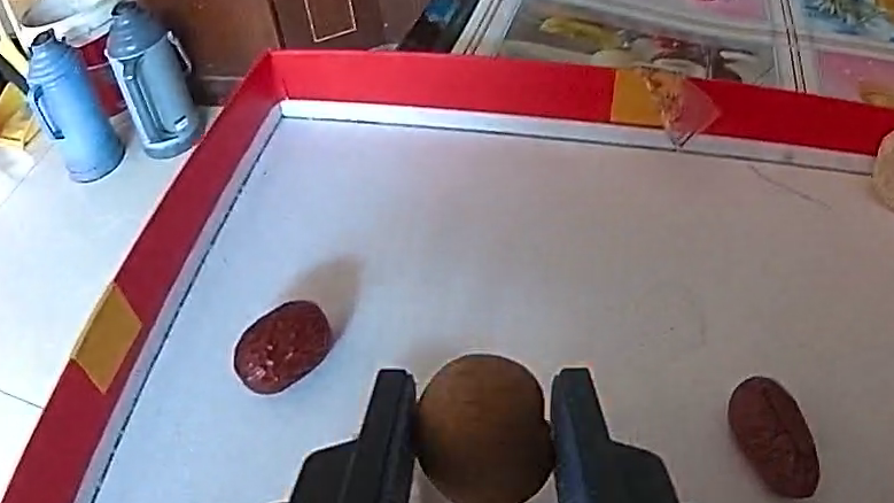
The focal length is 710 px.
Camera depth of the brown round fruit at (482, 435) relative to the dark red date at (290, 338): closer.
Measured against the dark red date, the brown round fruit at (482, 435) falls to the right in the image.
